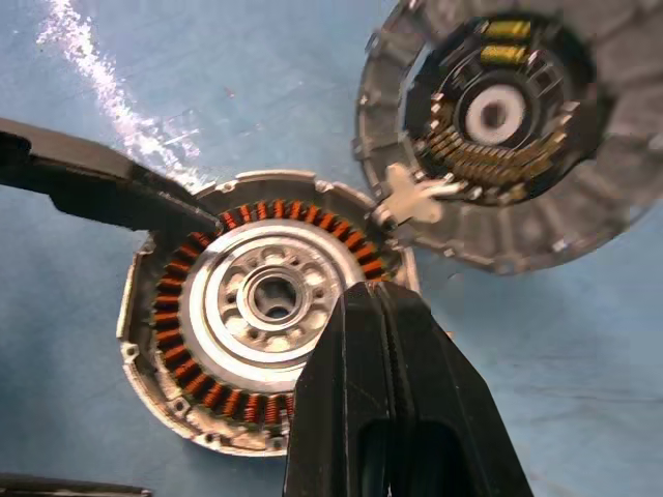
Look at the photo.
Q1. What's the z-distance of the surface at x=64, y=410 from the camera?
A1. 147 mm, roughly.

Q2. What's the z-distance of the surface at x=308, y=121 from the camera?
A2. 212 mm, roughly.

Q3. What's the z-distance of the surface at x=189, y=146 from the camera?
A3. 202 mm, roughly.

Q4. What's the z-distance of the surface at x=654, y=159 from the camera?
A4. 97 mm, roughly.

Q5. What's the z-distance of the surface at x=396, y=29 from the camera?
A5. 129 mm, roughly.

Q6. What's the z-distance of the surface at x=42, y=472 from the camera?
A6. 138 mm, roughly.

